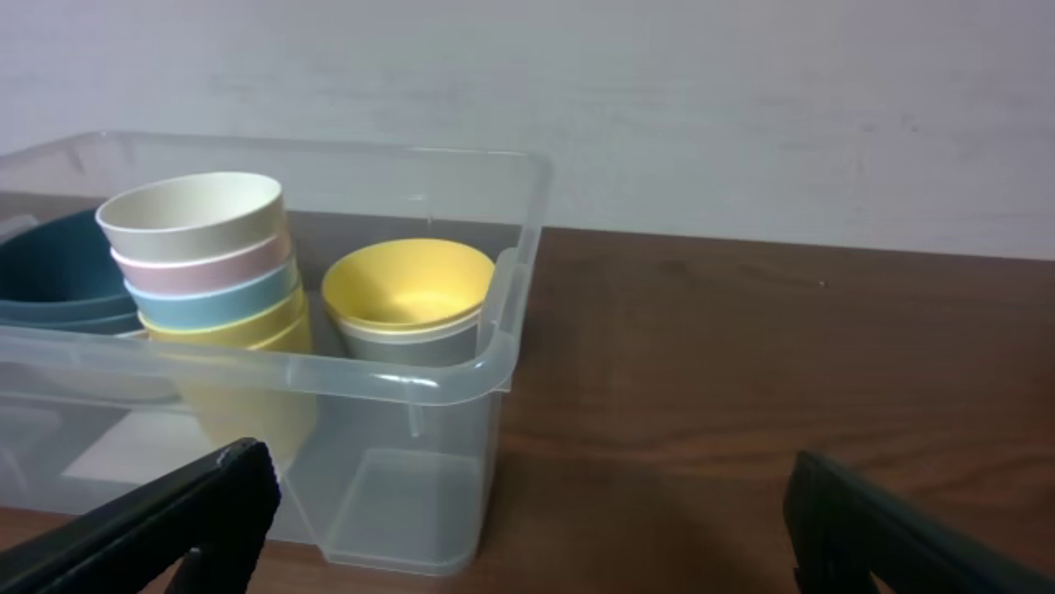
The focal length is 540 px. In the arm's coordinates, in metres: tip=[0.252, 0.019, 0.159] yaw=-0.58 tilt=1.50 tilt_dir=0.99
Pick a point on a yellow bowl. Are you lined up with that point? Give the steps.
Yellow bowl: at (404, 286)
Going straight down, the gripper lands: below the image
Gap right in the image ≈ -0.094 m
Gap up in the image ≈ 0.289 m
Image right, in the arm's axes = (cos(yaw), sin(yaw)) = (cos(-0.58), sin(-0.58)) = (0.836, -0.548)
Image up, in the arm's axes = (-sin(yaw), cos(yaw)) = (0.548, 0.836)
Move = gap right × image right + gap up × image up = -0.094 × (0.836, -0.548) + 0.289 × (0.548, 0.836) = (0.080, 0.293) m
Target = tip + move = (0.252, 0.019) + (0.080, 0.293) = (0.332, 0.312) m
Distance to move = √(0.080² + 0.293²) = 0.304 m
Lined up (within 0.02 m)? 0.304 ≥ 0.02, so no
